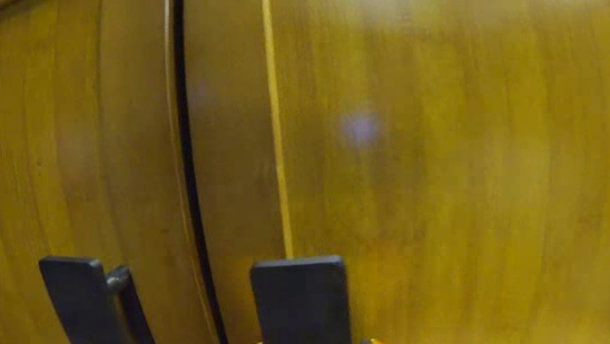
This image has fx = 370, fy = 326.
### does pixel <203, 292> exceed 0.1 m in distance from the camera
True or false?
True.

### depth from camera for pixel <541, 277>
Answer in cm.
Roughly 14.2 cm.

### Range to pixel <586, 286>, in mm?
Looks like 143 mm.

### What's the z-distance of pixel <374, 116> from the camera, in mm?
132 mm or so.

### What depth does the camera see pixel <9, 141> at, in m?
I'd say 0.135 m.

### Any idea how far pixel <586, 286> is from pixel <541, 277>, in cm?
My estimate is 4.0 cm.

